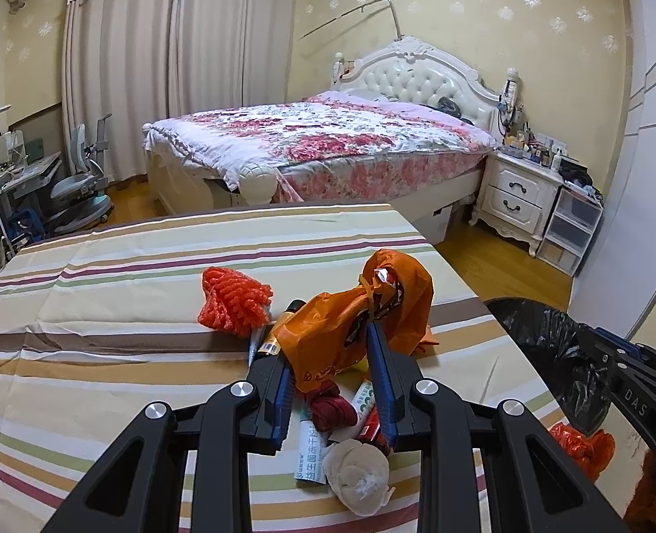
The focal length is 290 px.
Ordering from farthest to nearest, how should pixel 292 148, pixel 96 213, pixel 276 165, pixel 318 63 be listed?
pixel 318 63, pixel 96 213, pixel 292 148, pixel 276 165

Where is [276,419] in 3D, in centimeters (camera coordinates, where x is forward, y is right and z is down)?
(6.9, -1.4, 4.1)

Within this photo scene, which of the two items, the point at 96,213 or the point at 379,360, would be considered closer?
the point at 379,360

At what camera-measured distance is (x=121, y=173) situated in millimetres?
2191

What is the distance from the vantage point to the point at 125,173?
2.221m

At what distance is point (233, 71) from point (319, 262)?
9.974 ft

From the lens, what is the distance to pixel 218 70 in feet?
7.510

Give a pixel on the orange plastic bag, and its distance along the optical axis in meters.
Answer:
(353,323), 0.110 meters

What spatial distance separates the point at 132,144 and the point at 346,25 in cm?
249.9

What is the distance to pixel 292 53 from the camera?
2.761m

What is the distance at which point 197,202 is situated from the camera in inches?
41.32

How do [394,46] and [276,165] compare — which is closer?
[276,165]

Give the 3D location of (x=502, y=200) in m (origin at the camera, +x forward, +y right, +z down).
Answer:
(1.612, 1.139, -0.425)

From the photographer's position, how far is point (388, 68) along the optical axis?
215.8 centimetres

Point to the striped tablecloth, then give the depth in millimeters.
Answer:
(116,332), 230 millimeters

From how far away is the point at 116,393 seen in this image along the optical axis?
17.9 cm

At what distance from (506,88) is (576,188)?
900mm

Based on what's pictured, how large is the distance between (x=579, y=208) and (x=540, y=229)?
31.6 centimetres

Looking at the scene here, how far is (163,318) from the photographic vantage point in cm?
25.6
